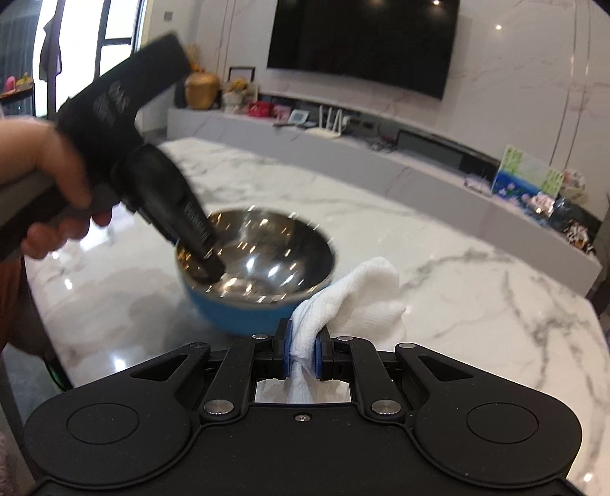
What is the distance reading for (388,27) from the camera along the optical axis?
1162mm

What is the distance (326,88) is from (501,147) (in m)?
1.150

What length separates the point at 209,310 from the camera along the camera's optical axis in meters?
0.179

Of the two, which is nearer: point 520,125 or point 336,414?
point 336,414

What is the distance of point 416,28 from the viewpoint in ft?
3.559

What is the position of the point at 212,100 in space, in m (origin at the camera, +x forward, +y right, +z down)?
(2.113, -0.781, -1.348)

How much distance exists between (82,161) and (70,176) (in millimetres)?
11

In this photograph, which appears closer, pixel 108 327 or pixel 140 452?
pixel 140 452

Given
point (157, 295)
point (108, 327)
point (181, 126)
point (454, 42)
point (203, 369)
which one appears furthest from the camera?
point (181, 126)

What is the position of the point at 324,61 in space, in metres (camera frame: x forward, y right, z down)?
(1.480, 0.132, -1.219)

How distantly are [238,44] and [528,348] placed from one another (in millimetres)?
2559

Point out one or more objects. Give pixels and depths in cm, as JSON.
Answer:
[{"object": "wall television", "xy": [362, 42], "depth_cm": 128.9}, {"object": "white cloth", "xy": [362, 294], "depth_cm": 15.7}, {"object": "marble table", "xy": [477, 305], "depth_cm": 31.5}, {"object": "long low cabinet", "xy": [381, 153], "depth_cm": 145.3}]

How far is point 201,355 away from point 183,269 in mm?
116

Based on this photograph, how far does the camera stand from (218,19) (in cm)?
179.5

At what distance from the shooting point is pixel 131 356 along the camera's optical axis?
0.192 m

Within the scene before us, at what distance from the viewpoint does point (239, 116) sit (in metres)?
1.882

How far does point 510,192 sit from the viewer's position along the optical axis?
1.246m

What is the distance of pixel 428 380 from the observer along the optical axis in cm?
6.4
